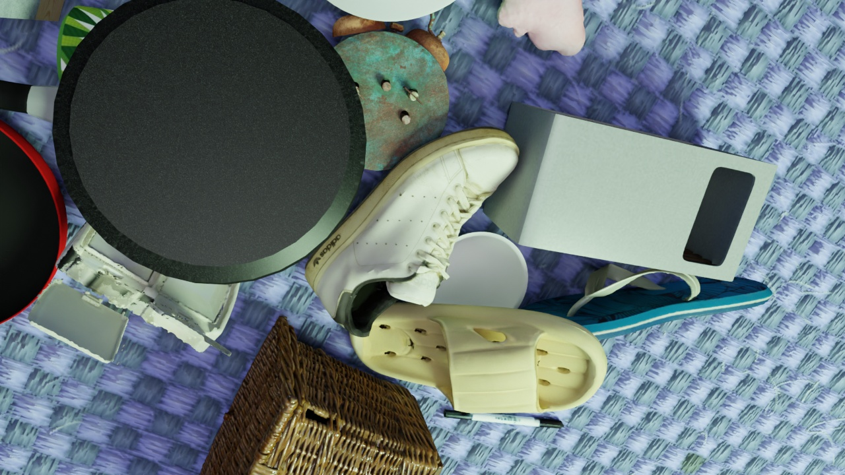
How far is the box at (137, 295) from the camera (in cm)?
50.3
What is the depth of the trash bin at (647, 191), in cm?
58.9
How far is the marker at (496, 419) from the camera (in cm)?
71.4
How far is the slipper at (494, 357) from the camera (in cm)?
57.3
